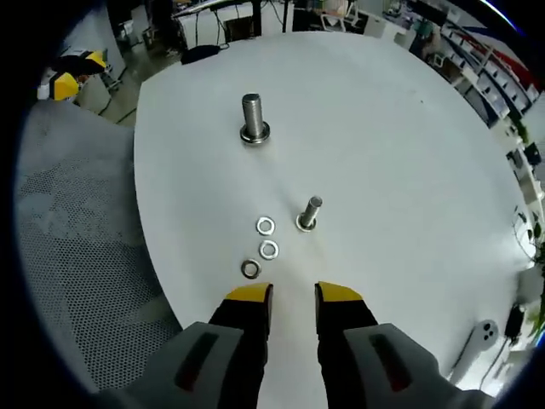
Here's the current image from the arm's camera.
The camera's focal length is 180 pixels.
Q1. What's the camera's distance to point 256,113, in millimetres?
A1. 168 millimetres

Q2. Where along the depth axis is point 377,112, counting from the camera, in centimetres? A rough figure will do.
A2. 25 centimetres

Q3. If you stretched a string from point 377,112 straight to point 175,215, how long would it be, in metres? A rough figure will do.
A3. 0.34 metres

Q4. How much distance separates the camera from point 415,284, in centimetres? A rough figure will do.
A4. 16 centimetres

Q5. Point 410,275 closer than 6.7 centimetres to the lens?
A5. no

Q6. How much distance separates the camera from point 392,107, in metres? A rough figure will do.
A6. 0.26 metres

